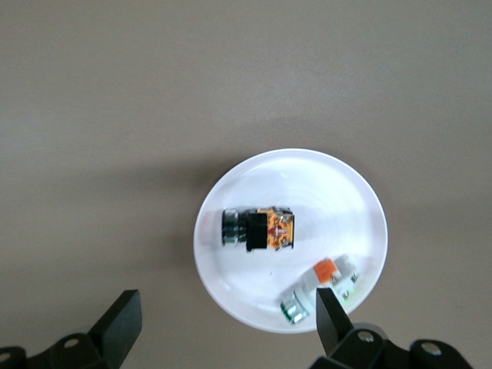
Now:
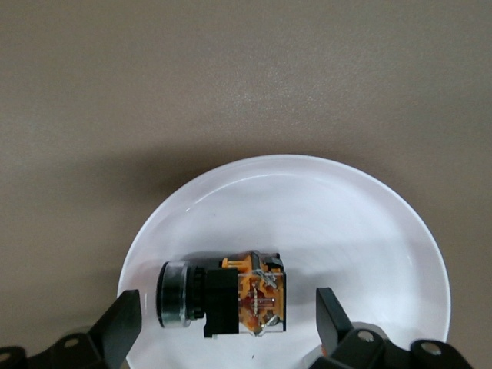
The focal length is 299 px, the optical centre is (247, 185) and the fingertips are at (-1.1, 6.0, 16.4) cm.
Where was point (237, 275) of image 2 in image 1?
[267, 216]
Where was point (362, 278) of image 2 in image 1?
[338, 225]
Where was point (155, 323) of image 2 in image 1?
[219, 243]
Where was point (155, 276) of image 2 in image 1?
[216, 220]
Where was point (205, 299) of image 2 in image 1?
[248, 228]
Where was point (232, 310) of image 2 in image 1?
[263, 235]
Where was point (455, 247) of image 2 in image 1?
[394, 208]
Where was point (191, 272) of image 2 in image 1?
[240, 215]
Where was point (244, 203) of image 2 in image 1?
[270, 177]
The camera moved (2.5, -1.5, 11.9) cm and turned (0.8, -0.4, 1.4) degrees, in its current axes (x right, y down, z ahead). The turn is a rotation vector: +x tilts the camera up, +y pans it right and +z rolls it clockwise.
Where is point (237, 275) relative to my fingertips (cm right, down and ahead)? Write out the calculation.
Same point in image 1: (267, 216)
Lens distortion: small
Without the rotation = (267, 216) rotated by (-0.8, 0.4, -1.4) degrees = (270, 220)
Shift in y = 220 - 275 = -55 px
Pixels from centre = 220 - 185 = 35 px
Depth = (focal length · move down - pixels from centre · move ahead) / shift = (299 · (-1.5) - 35 · 11.9) / (-55) = (-448.5 - 416.5) / (-55) = -865 / (-55) = 15.7 cm
Right of the camera = (x - centre x) · depth / focal length = (237 - 247) · 15.7 / 299 = -0.5 cm
Down from the camera = (y - centre y) · depth / focal length = (275 - 185) · 15.7 / 299 = 4.7 cm
Offset = (right, down, depth) - fingertips = (-0.5, 4.7, 15.7) - (-1.1, 6.0, 16.4) = (0.6, -1.3, -0.7) cm
Would closing now pinch that exact spot? maybe
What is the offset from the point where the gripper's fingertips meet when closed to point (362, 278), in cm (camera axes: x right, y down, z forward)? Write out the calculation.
Same point in image 1: (338, 225)
Lens distortion: small
Without the rotation = (338, 225) rotated by (-0.8, 0.4, -1.4) degrees = (341, 227)
Shift in y = 227 - 278 = -51 px
Pixels from centre = 227 - 185 = 42 px
Depth = (focal length · move down - pixels from centre · move ahead) / shift = (299 · (-1.5) - 42 · 11.9) / (-51) = (-448.5 - 499.8) / (-51) = -948.3 / (-51) = 18.6 cm
Right of the camera = (x - centre x) · depth / focal length = (362 - 247) · 18.6 / 299 = 7.2 cm
Down from the camera = (y - centre y) · depth / focal length = (278 - 185) · 18.6 / 299 = 5.8 cm
Offset = (right, down, depth) - fingertips = (7.2, 5.8, 18.6) - (-1.1, 6.0, 16.4) = (8.3, -0.2, 2.2) cm
Would closing now pinch that exact spot? no
